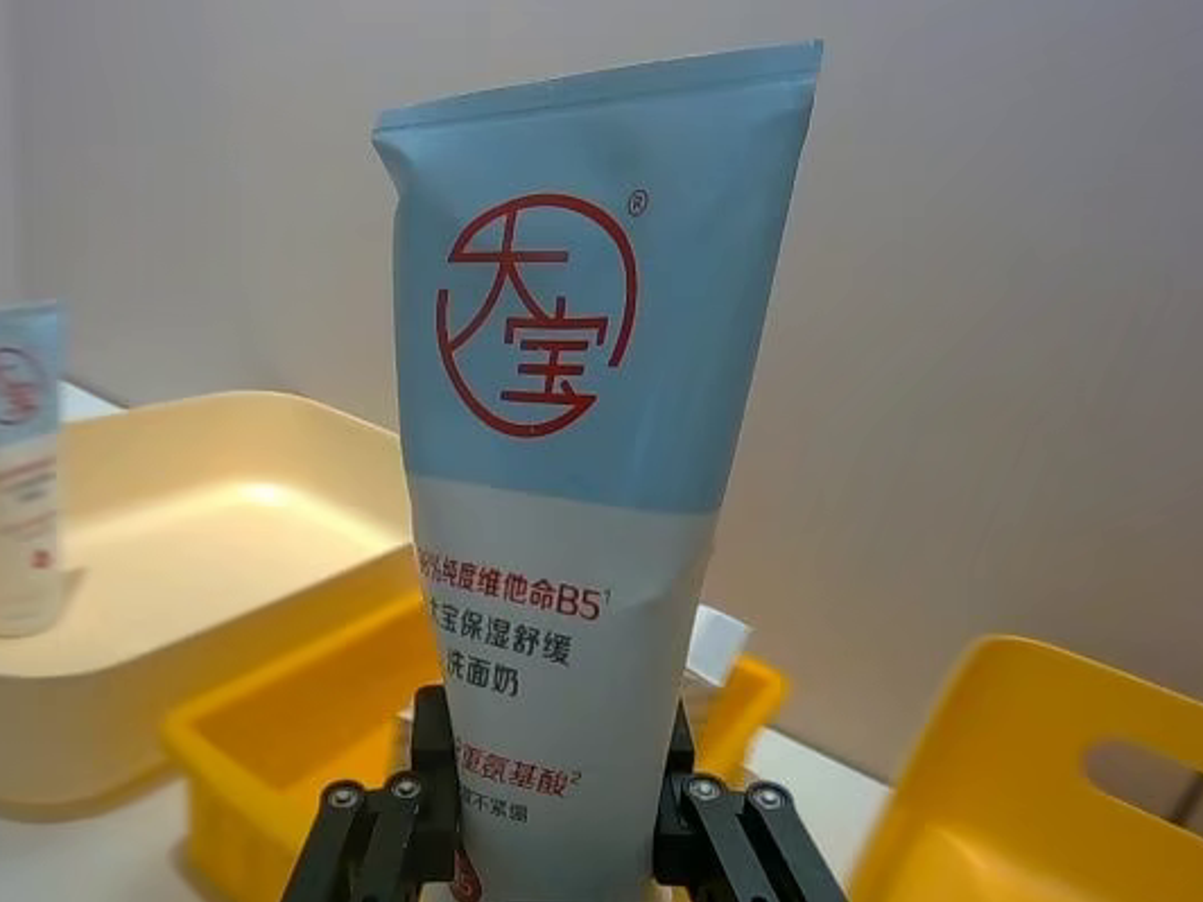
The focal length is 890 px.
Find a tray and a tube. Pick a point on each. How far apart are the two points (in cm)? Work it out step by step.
Tray: at (236, 521), depth ≈ 64.8 cm
Tube: at (589, 220), depth ≈ 13.2 cm
Difference in the image plane ≈ 20.5 cm
Depth difference = 64.8 - 13.2 = 51.6 cm
Distance = sqrt(difference in the image plane^2 + depth difference^2) = sqrt(20.5^2 + 51.6^2) = 55.5 cm
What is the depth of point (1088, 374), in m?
0.386
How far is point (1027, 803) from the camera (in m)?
0.431
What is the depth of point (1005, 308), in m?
0.398
